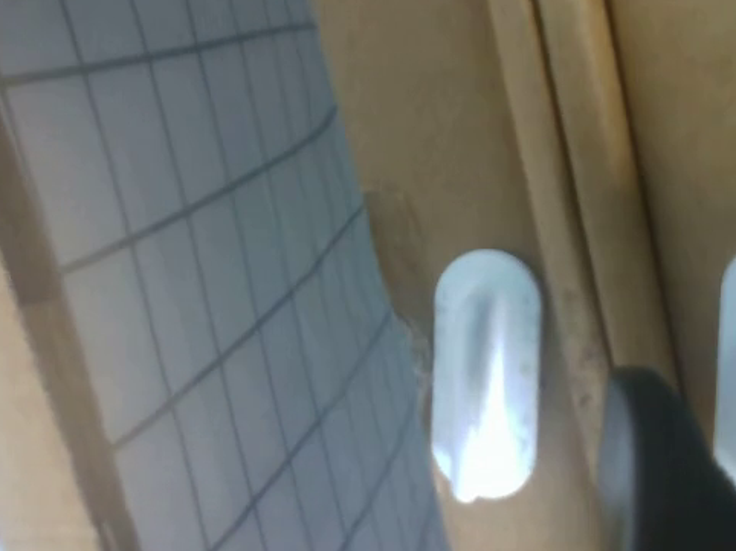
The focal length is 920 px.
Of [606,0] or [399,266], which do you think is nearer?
[606,0]

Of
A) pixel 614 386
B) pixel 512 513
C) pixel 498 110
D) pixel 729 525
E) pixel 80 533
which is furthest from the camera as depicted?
pixel 80 533

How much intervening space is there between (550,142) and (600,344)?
32 millimetres

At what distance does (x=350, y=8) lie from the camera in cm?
14.0

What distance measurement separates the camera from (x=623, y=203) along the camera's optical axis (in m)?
0.129

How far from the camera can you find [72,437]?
18.8 cm

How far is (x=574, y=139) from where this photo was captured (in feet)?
0.422

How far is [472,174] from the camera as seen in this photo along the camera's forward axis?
0.460ft

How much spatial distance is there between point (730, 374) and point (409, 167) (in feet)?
0.183

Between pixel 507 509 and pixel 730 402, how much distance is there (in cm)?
4.7

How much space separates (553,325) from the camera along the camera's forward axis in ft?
0.466

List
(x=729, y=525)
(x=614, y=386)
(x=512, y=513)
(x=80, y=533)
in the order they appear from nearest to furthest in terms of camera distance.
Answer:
1. (x=729, y=525)
2. (x=614, y=386)
3. (x=512, y=513)
4. (x=80, y=533)

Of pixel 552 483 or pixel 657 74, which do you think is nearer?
pixel 657 74

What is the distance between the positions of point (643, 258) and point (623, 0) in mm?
36

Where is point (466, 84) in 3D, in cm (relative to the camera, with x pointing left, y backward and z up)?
(-1.5, -13.6, 2.8)

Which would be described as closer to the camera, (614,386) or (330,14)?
(614,386)

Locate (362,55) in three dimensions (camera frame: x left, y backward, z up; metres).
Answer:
(0.001, -0.142, 0.034)

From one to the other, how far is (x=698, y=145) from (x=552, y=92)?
0.069 feet

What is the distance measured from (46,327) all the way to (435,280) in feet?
0.273

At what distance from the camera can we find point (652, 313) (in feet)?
0.438

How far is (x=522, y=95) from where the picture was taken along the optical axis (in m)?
0.129

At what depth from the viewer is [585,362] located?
14.0cm

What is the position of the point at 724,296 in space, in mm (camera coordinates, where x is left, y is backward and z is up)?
(-48, -126, -3)
